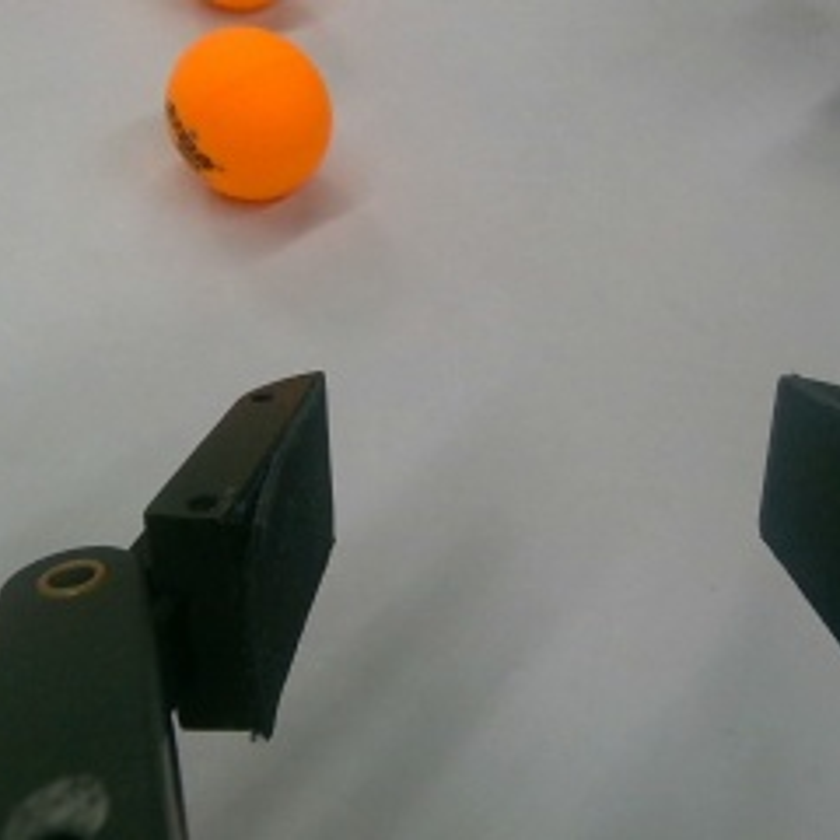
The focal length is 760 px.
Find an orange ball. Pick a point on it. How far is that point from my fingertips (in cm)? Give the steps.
Where the fingertips would meet: pixel (540, 433), depth: about 11.2 cm
Orange ball: pixel (246, 92), depth: about 17.5 cm
Forward = object depth - fingertip depth = 17.5 - 11.2 = 6.3 cm
Right of the fingertips: about -6.2 cm
Down from the fingertips: about -7.8 cm
Total distance = sqrt(forward^2 + right^2 + down^2) = sqrt(6.3^2 + (-6.2)^2 + (-7.8)^2) = 11.8 cm
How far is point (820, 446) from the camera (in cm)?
9.1
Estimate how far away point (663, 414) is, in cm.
19.2
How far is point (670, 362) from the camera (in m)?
0.20
